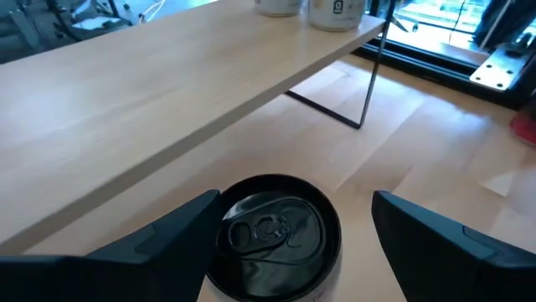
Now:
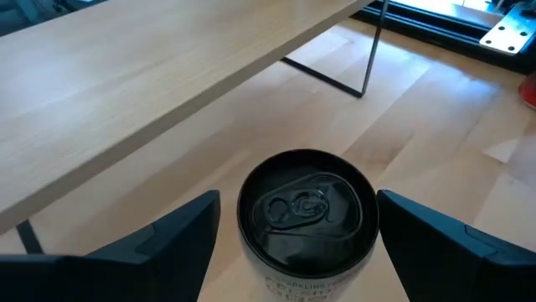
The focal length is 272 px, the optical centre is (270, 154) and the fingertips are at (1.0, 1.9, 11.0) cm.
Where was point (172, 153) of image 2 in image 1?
[170, 181]
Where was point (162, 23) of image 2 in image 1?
[165, 55]
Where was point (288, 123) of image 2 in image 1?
[286, 153]
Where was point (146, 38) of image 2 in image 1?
[148, 69]
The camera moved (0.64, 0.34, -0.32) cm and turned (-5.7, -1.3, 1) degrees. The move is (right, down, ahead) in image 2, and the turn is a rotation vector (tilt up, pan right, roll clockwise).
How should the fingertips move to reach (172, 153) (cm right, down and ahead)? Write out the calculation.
Same point in image 1: (170, 181)
Lens distortion: small
Without the rotation = (170, 181) rotated by (5.7, 1.3, -1) degrees = (178, 155)
Disparity in x = 178 − 172 = 6 px, too small to triangulate
Depth ≈ 32.9 cm
Right of the camera ≈ -12.0 cm
Down from the camera ≈ 0.0 cm
Offset = (right, down, depth) − fingertips = (-12.0, 0.0, 32.9) − (1.0, 1.9, 11.0) = (-13.0, -1.9, 21.9) cm
Would the fingertips close on that exact spot? no
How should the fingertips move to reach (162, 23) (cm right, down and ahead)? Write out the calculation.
Same point in image 1: (165, 55)
Lens distortion: small
Without the rotation = (165, 55) rotated by (5.7, 1.3, -1) degrees = (166, 26)
Disparity in x = 166 − 162 = 4 px, too small to triangulate
Depth ≈ 23.0 cm
Right of the camera = (x − centre x) × depth / focal length = (162 − 270) × 23.0 / 272 = -9.1 cm
Down from the camera = (y − centre y) × depth / focal length = (23 − 154) × 23.0 / 272 = -11.1 cm
Offset = (right, down, depth) − fingertips = (-9.1, -11.1, 23.0) − (1.0, 1.9, 11.0) = (-10.1, -13.0, 12.0) cm
Would the fingertips close on that exact spot? no
